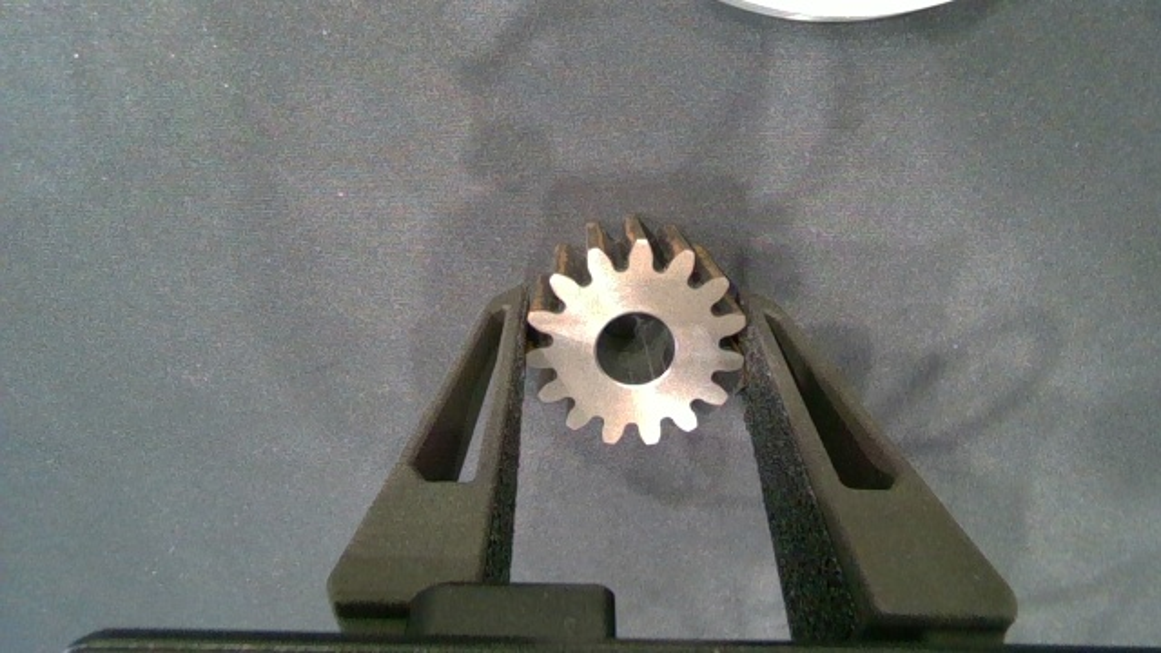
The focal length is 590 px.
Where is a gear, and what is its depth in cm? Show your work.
Pixel: (630, 300)
Endpoints: (537, 331), (739, 331)
Span in pixels = 739 - 537 = 202 px
True span: about 3.8 cm
Distance from the camera = focal length * true span / span in pixels = 590 * 3.8 / 202 = 11.1 cm
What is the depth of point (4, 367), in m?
0.137
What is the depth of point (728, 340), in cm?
11.6
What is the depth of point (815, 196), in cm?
12.6
